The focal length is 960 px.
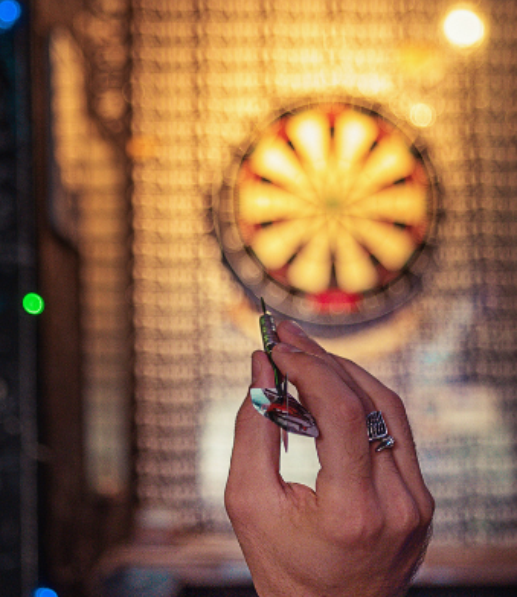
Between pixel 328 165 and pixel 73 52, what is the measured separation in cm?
104

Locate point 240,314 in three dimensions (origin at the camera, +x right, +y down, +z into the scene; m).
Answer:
(-0.07, 0.06, 3.57)

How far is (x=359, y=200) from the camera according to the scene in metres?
3.60

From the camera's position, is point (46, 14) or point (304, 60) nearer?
point (46, 14)

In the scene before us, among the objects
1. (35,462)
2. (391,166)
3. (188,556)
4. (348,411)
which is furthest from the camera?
(391,166)

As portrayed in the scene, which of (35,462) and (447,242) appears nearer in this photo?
(35,462)

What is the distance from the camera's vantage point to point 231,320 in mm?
3627

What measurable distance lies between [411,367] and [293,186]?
0.81 meters

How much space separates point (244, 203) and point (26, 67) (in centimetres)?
135

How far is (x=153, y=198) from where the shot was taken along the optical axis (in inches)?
145

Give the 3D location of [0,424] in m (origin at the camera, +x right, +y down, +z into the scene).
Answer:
(-0.61, 0.30, 2.31)

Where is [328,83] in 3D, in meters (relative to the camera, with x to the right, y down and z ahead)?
(0.27, -0.81, 3.66)

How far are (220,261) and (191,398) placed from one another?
0.53m

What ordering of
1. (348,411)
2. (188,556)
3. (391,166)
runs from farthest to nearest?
(391,166), (188,556), (348,411)

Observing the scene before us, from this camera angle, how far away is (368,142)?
358 centimetres

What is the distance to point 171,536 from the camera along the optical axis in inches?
131

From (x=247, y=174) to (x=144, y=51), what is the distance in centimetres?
62

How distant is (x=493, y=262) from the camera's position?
3590 millimetres

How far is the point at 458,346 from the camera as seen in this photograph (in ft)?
11.6

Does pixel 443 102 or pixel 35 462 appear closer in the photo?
pixel 35 462

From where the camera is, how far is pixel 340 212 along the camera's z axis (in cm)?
359

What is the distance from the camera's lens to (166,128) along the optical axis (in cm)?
370

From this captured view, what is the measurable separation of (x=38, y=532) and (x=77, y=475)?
52cm
